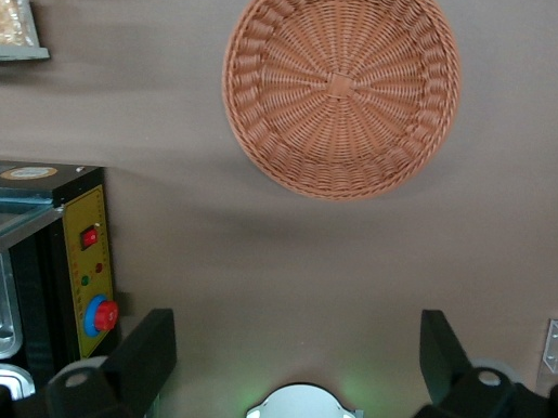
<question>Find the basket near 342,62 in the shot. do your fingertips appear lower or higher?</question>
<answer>Lower</answer>
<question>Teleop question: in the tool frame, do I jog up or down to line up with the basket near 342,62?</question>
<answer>Up</answer>
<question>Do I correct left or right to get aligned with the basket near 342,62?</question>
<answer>Right</answer>
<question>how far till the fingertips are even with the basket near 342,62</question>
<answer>41.5 centimeters</answer>
